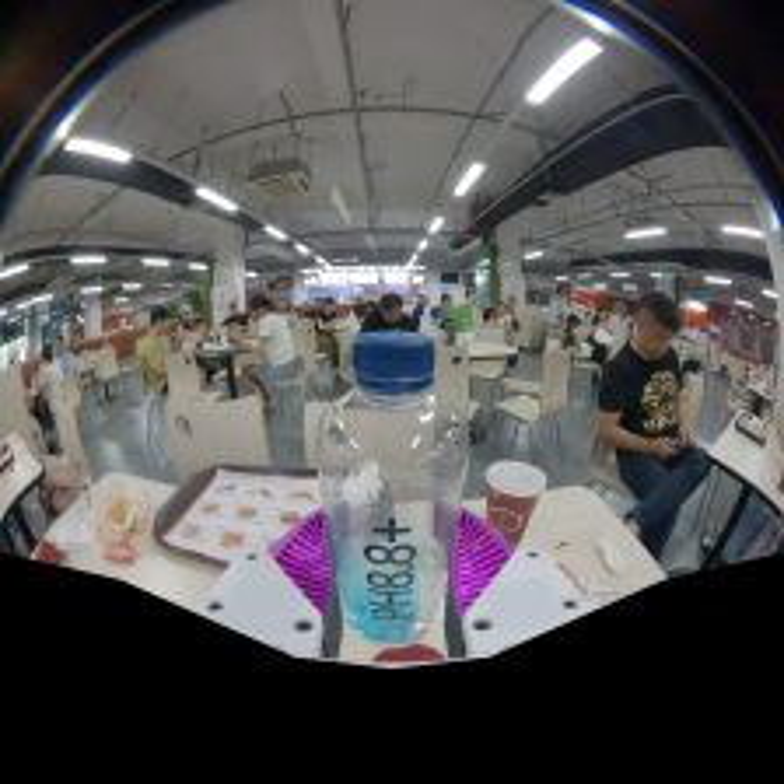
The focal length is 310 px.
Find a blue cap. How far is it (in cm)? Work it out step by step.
Position in the image: (386, 362)
Opposite edges: (393, 334), (393, 393)
Apparent size = 393 - 334 = 59 px
Physical size ≈ 1.8 cm
Distance = focal length × physical size / apparent size = 310 × 1.8 / 59 = 9.5 cm
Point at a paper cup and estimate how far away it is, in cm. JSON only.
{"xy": [512, 488], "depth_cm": 37.6}
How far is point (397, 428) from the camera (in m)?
0.091
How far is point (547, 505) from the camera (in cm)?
49.6
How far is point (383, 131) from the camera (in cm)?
291.8
